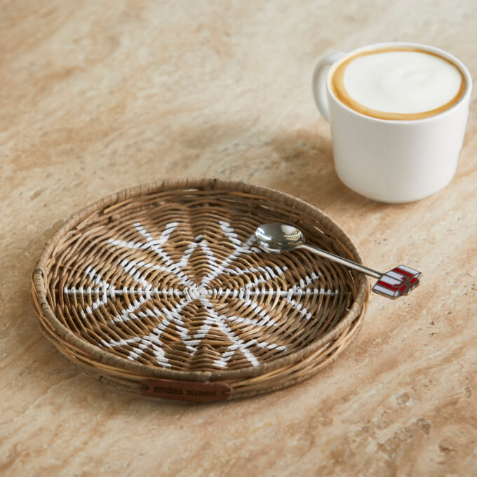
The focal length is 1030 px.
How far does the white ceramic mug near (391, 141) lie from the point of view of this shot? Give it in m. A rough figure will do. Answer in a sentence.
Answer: The camera is separated from the white ceramic mug near (391, 141) by 0.60 meters.
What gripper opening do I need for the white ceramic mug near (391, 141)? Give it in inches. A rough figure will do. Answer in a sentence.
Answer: The physical width of the white ceramic mug near (391, 141) comes out to 4 inches.
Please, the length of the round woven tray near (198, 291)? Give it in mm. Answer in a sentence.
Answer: Based on the photo, the length of the round woven tray near (198, 291) is estimated at 191 millimeters.
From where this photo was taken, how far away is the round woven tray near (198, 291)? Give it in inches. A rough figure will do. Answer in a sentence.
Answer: Measured from the camera, the round woven tray near (198, 291) is 24 inches away.
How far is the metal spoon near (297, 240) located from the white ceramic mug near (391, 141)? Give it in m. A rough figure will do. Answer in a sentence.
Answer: The segment joining the metal spoon near (297, 240) and the white ceramic mug near (391, 141) has a length of 0.08 meters.
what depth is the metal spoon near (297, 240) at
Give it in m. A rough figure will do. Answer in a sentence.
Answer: The metal spoon near (297, 240) is at a depth of 0.61 meters.
